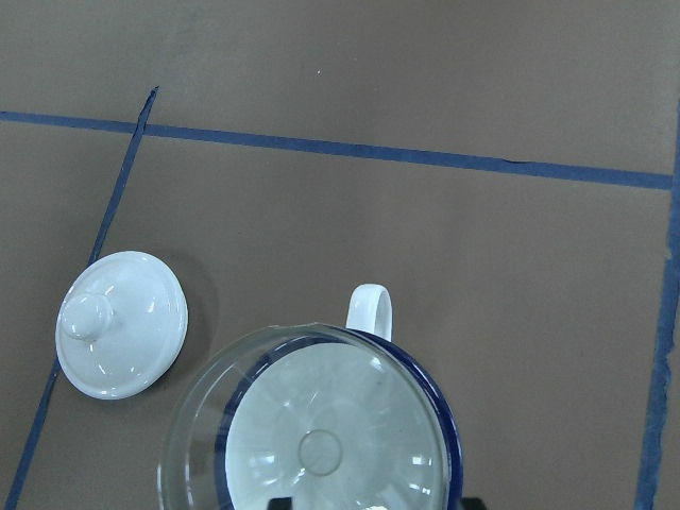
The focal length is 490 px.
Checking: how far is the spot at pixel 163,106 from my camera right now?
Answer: 41.5 cm.
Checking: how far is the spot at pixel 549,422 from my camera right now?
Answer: 27.9 cm.
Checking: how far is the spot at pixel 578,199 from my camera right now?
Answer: 30.5 cm.
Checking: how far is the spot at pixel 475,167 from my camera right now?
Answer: 32.8 cm.
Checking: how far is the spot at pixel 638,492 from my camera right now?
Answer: 25.9 cm.
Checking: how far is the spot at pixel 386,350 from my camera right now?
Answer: 21.0 cm.
